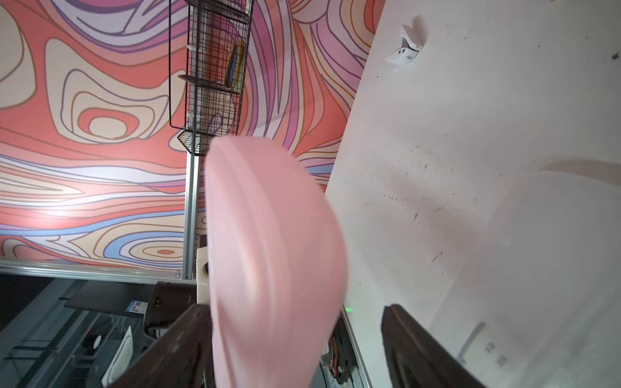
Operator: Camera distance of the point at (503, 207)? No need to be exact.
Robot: about 195 mm
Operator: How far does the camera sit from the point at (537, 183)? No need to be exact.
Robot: about 175 mm
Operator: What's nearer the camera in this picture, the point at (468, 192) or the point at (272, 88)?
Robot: the point at (468, 192)
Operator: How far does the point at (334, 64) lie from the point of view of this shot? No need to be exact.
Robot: about 547 mm
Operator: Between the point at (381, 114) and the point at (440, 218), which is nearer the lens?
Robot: the point at (440, 218)
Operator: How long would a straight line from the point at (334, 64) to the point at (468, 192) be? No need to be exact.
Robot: about 449 mm
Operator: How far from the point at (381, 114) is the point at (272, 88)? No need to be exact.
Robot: about 285 mm
